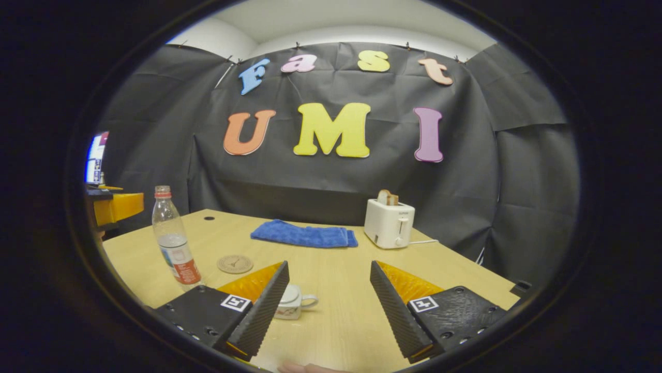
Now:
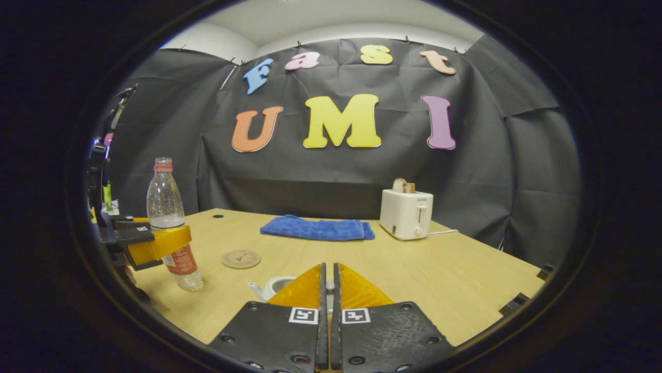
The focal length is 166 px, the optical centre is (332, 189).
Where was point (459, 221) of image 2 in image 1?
[440, 231]
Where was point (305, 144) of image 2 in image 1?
[295, 150]
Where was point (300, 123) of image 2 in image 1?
[292, 128]
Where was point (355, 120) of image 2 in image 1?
[346, 130]
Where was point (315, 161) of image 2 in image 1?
[304, 168]
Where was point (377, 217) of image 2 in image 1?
[362, 225]
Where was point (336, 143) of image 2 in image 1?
[325, 151]
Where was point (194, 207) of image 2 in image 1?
[185, 208]
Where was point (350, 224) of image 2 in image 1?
[336, 231]
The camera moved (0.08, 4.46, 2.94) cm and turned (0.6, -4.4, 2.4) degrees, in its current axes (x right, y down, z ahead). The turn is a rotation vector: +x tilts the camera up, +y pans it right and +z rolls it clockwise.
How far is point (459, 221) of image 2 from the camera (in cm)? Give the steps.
In image 1: (440, 231)
Lens distortion: too large to triangulate
Estimated depth ≈ 61.0 cm
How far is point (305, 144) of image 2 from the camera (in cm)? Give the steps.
In image 1: (295, 150)
Lens distortion: too large to triangulate
Estimated depth ≈ 75.2 cm
